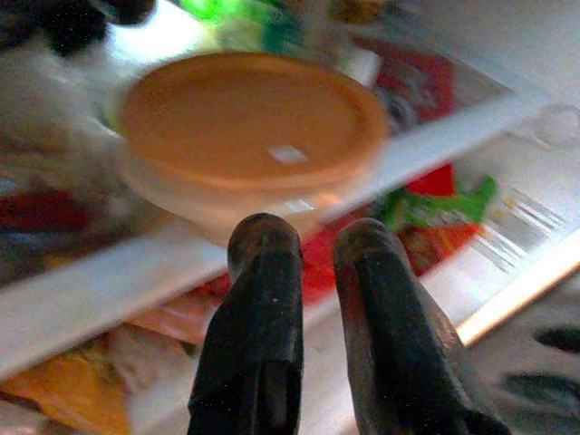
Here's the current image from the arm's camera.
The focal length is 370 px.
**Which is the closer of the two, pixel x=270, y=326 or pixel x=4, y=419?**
pixel x=270, y=326

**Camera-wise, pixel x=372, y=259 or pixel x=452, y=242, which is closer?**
pixel x=372, y=259

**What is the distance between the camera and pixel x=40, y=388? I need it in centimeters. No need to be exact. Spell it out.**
twenty-four centimetres

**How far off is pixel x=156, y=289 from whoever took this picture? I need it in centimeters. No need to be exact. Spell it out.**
sixteen centimetres

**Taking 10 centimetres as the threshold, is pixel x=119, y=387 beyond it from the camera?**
yes

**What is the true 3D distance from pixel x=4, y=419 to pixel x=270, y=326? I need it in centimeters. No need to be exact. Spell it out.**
twenty-six centimetres

